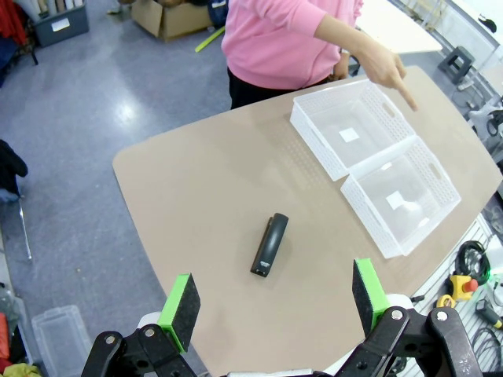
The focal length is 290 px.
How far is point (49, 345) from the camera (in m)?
1.027
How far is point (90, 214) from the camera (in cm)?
138.3
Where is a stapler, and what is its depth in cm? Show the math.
Location: (269, 244)
Edges: (258, 275), (280, 214)
Size in pixels = sqrt((280 - 258)^2 + (275 - 214)^2) = 65 px
Actual size: about 12.0 cm
Depth = focal length * actual size / size in pixels = 290 * 12.0 / 65 = 53.5 cm
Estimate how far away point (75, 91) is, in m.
1.725
